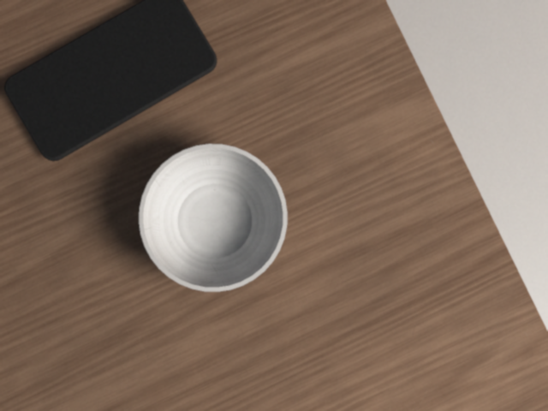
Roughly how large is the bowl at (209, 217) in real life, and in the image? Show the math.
Physical size: about 10.3 cm
Edges: (139, 212), (286, 223)
Size in the image = sqrt((286 - 139)^2 + (223 - 212)^2) = 147 px
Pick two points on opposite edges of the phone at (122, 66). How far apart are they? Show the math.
Physical size: about 14.8 cm
Edges: (24, 124), (197, 23)
Size in the image = sqrt((197 - 24)^2 + (124 - 23)^2) = 200 px
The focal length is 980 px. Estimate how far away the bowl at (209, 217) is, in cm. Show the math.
Distance from the camera = focal length * physical size / size in the image = 980 * 10.3 / 147 = 68.7 cm
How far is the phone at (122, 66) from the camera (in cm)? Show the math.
Distance from the camera = focal length * physical size / size in the image = 980 * 14.8 / 200 = 72.5 cm
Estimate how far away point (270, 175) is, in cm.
69.1
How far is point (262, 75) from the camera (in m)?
0.739
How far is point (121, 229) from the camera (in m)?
0.726
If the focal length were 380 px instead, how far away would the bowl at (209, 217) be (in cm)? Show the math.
Distance from the camera = focal length * physical size / size in the image = 380 * 10.3 / 147 = 26.6 cm
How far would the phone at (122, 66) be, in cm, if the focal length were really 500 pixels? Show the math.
Distance from the camera = focal length * physical size / size in the image = 500 * 14.8 / 200 = 37.0 cm
